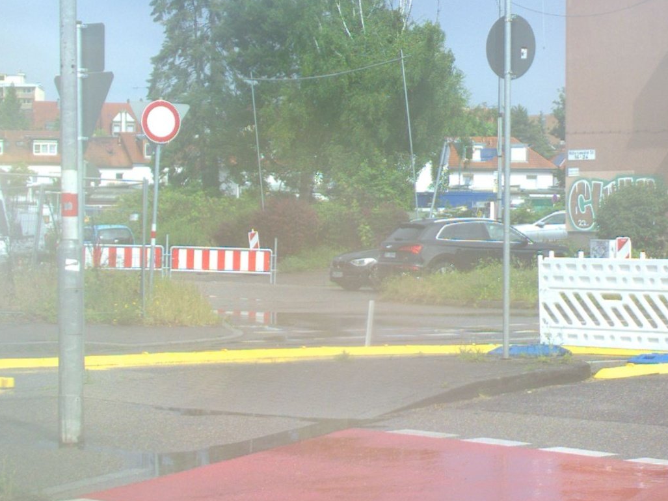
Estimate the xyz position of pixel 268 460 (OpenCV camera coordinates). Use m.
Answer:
(-0.41, 1.29, 13.85)

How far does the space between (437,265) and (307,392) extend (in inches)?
1152

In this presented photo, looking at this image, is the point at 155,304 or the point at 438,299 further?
the point at 438,299

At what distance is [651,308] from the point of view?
75.9ft

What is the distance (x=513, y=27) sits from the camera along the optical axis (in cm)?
2050

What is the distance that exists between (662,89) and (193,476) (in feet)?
166

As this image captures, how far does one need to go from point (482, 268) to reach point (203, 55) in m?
13.5

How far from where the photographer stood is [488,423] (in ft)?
53.2

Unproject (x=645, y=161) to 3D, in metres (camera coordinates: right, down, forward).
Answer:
(8.77, -2.50, 62.45)

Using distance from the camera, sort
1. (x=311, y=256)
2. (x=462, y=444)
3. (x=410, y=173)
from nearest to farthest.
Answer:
(x=462, y=444) → (x=311, y=256) → (x=410, y=173)

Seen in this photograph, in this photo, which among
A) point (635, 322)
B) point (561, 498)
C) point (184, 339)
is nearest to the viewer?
point (561, 498)

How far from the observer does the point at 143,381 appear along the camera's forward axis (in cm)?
1900

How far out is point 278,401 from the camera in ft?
57.0

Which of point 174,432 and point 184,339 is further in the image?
point 184,339

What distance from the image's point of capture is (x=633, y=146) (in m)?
62.7

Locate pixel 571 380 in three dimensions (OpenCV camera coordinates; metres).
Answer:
(2.08, 1.13, 19.40)

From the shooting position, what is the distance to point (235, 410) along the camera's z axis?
1724 cm

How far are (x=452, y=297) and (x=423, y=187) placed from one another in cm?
3024

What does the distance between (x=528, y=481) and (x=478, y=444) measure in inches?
76.1

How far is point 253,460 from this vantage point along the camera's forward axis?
44.5 ft

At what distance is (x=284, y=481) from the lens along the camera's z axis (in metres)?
12.8

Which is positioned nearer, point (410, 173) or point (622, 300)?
point (622, 300)

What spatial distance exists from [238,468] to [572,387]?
6476 millimetres
